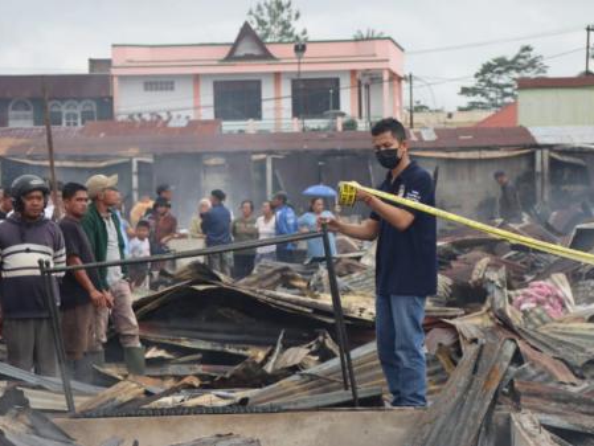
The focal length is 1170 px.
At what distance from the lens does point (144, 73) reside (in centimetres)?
5416

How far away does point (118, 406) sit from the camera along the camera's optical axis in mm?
6802

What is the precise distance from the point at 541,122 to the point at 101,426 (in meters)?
32.9

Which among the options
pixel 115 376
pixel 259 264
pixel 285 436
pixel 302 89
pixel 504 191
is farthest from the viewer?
pixel 302 89

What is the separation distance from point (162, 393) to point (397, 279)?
5.25ft

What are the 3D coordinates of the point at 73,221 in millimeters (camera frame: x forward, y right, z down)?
(8399, -1603, -9)

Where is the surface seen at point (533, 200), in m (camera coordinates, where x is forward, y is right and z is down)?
(27.18, 5.50, -0.52)

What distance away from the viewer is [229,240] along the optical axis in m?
15.9

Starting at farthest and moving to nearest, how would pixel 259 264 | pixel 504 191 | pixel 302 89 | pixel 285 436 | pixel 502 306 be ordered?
pixel 302 89 > pixel 504 191 > pixel 259 264 > pixel 502 306 > pixel 285 436

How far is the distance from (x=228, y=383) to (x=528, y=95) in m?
31.2

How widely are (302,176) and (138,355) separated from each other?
18.6m

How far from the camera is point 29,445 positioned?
5788 mm

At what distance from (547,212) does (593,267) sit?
903 cm

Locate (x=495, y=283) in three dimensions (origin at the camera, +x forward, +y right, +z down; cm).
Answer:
(1227, 208, 64)

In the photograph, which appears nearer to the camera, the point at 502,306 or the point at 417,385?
the point at 417,385

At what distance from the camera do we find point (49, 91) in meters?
51.8

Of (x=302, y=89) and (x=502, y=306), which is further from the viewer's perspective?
(x=302, y=89)

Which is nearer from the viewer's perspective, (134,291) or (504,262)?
(134,291)

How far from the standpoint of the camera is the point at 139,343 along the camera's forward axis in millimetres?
9280

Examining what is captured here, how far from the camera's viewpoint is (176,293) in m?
10.1

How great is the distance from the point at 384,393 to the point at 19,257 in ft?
8.44

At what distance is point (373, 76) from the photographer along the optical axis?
177 ft

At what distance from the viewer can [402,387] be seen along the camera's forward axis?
21.4 feet
